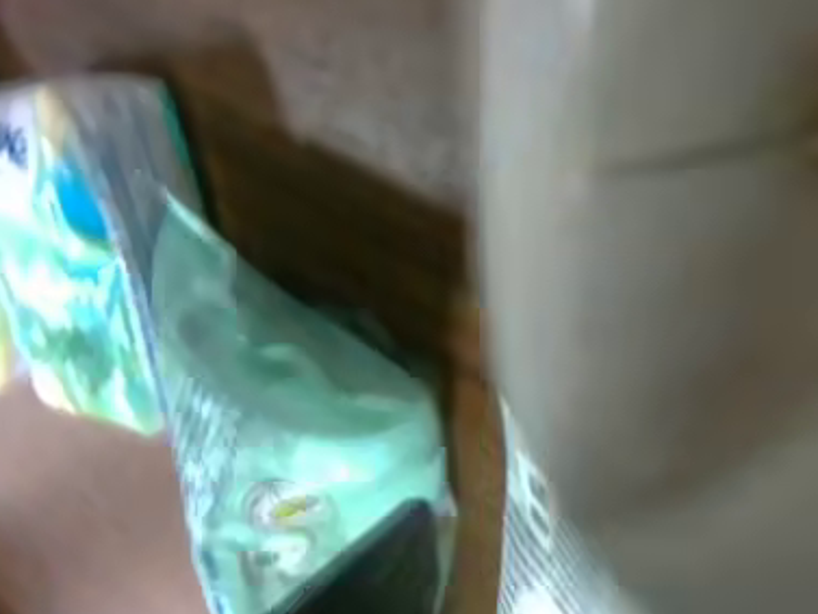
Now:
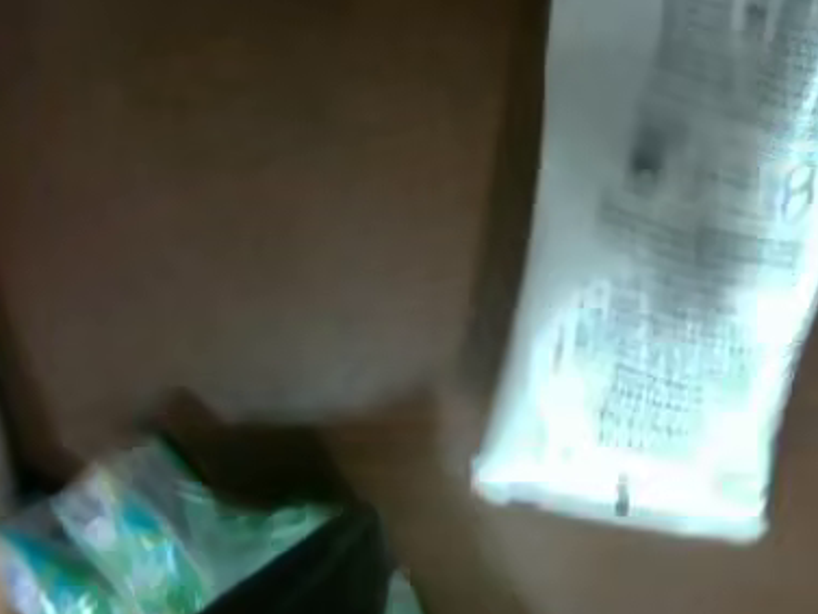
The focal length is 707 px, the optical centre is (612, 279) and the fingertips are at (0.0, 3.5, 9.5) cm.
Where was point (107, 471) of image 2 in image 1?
[52, 94]
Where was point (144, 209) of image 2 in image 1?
out of view
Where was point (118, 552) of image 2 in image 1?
[19, 225]
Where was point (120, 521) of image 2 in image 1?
[44, 186]
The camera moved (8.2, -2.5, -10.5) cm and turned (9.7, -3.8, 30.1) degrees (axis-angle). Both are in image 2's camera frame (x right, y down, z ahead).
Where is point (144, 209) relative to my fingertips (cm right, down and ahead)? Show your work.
Match in image 1: out of view, so can't triangulate
Estimated depth ≈ 22.8 cm
Right of the camera ≈ -15.3 cm
Down from the camera ≈ -2.3 cm
Offset = (right, down, depth) - fingertips = (-15.3, -2.3, 22.8) - (0.0, 3.5, 9.5) = (-15.3, -5.8, 13.3) cm
Between the fingers? no
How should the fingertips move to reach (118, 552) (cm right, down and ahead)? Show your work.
Match in image 1: (19, 225)
Lens distortion: small
Without the rotation = (19, 225) rotated by (-9.7, 3.8, -30.1) degrees = (155, 629)
Disparity in y = 629 - 552 = 77 px
Pixels from centre = 629 - 279 = 350 px
Depth = (focal length * move down - pixels from centre * move ahead) / disparity = (707 * (-2.5) - 350 * (-10.5)) / 77 = (-1767.5 - (-3675)) / 77 = 1907.5 / 77 = 24.8 cm
Right of the camera ≈ -17.6 cm
Down from the camera ≈ 9.7 cm
Offset = (right, down, depth) - fingertips = (-17.6, 9.7, 24.8) - (0.0, 3.5, 9.5) = (-17.6, 6.2, 15.3) cm
Between the fingers? no
